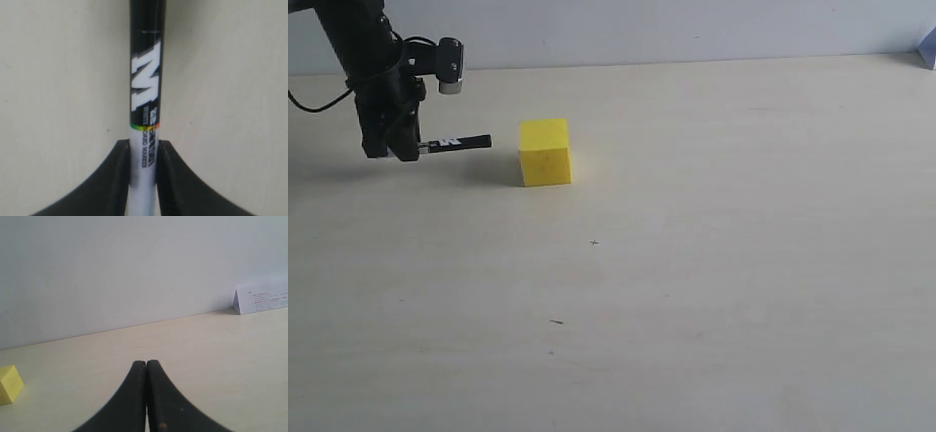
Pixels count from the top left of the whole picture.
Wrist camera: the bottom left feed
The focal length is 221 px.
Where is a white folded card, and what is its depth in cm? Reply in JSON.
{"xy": [264, 297], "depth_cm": 64.5}
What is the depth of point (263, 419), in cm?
30.6
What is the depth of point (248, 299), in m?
0.643
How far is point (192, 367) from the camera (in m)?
0.444
